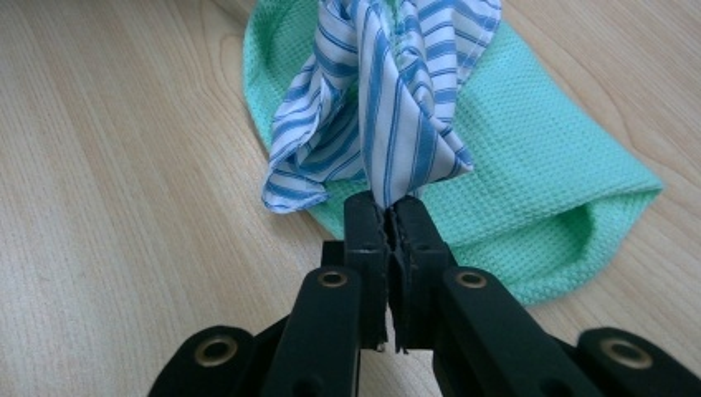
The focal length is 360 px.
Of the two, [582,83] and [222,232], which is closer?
[222,232]

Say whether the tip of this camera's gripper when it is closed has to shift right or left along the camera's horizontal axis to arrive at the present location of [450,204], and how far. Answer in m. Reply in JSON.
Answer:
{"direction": "right", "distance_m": 0.027}

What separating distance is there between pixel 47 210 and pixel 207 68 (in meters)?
0.08

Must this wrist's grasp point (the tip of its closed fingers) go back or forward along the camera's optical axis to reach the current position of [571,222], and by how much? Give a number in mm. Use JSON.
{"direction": "forward", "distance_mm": 20}

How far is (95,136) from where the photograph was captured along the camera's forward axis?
144 mm

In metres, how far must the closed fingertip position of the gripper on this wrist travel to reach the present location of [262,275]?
0.05

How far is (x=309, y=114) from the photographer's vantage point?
0.360ft

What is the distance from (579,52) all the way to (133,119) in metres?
0.21

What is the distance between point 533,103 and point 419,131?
8.0 cm

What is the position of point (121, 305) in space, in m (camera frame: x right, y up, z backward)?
(-0.078, -0.037, -0.122)

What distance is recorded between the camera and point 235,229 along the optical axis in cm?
13.3

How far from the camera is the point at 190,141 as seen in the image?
14.6 centimetres

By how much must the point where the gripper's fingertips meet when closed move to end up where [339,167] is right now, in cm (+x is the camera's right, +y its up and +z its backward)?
(-1.2, 1.6, -0.2)

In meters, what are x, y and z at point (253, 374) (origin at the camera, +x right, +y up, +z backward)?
(-0.015, -0.027, -0.055)

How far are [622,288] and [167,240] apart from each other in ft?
0.55

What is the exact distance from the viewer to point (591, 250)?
0.13 meters

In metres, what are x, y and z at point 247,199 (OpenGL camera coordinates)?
(-0.039, 0.000, -0.137)

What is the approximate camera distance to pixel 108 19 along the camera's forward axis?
167 millimetres

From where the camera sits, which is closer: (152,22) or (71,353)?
(71,353)

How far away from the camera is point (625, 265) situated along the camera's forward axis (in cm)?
13.5

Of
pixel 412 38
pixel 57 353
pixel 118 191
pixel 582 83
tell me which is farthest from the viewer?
pixel 582 83

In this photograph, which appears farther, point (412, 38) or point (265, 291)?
point (265, 291)

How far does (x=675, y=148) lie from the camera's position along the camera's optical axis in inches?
6.09

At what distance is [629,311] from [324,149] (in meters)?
0.12

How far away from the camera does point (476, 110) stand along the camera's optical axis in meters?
0.14

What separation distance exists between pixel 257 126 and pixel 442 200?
0.08 meters

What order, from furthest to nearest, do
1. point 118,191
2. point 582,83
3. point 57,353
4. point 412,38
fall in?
point 582,83 > point 118,191 > point 57,353 > point 412,38
